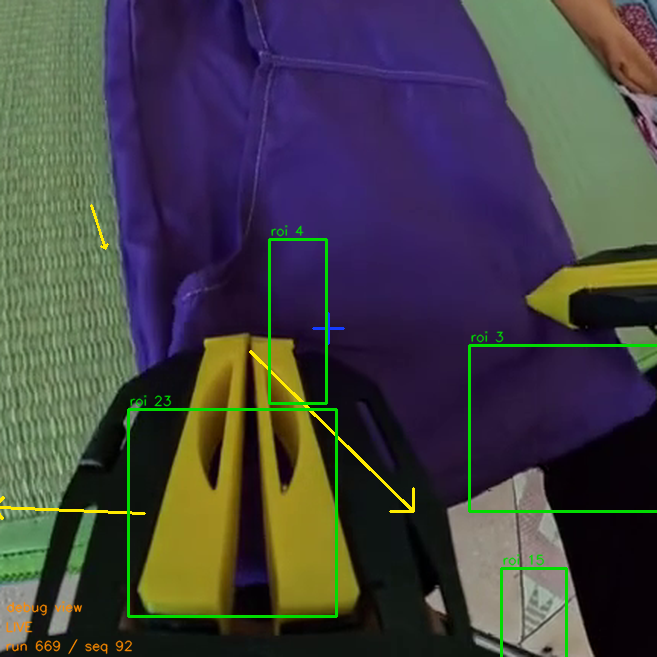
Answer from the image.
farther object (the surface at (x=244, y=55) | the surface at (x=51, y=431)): The surface at (x=244, y=55).
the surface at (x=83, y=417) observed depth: 9.4 inches.
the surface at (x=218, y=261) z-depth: 11.0 inches.
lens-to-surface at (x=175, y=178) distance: 11.5 inches.
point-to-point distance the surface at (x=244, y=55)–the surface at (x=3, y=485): 15.6 inches.
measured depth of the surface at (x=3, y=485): 8.0 inches.
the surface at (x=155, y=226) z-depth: 10.7 inches.
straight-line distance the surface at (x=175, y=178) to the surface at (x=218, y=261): 3.0 inches.
